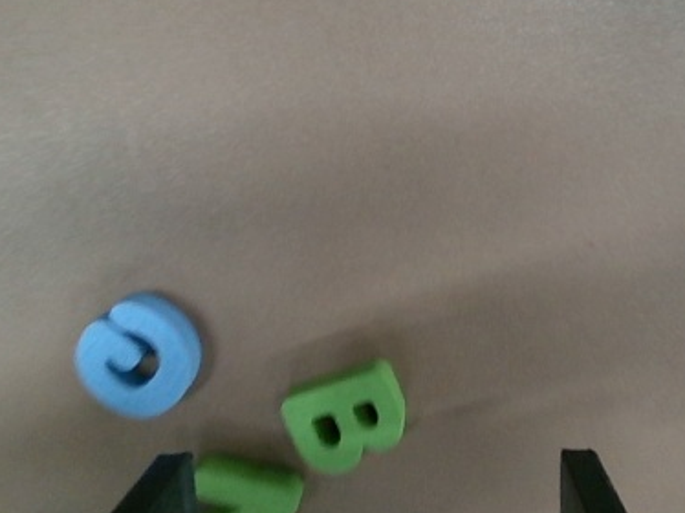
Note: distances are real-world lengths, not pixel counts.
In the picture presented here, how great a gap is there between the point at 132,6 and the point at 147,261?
6.7 centimetres

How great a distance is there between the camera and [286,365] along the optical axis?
0.658ft

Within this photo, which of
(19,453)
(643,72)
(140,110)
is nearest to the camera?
(643,72)

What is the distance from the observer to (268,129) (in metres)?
0.184

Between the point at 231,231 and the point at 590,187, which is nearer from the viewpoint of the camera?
the point at 590,187

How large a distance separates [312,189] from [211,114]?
3.2 cm

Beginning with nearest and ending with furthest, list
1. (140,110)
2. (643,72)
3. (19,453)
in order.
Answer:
(643,72) < (140,110) < (19,453)

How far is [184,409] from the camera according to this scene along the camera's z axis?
0.689 ft

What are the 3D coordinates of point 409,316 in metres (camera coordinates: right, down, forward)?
(0.018, 0.016, 0.190)

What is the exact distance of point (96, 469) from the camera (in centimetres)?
22.1

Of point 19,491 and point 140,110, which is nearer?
point 140,110

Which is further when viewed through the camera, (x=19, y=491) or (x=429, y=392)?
(x=19, y=491)

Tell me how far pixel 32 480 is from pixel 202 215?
10.0 centimetres

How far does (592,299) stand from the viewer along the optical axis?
179 mm

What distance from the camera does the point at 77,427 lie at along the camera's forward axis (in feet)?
0.715

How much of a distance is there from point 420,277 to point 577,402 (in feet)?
0.179

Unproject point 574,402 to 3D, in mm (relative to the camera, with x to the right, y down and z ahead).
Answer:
(62, 39, 188)

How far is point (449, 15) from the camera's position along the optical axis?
16.8 cm

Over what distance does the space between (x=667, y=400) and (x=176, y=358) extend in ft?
0.432

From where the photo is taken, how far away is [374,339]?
19.4 centimetres

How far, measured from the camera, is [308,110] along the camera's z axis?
18.1 centimetres

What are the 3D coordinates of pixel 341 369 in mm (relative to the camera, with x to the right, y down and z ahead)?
(0, 31, 197)
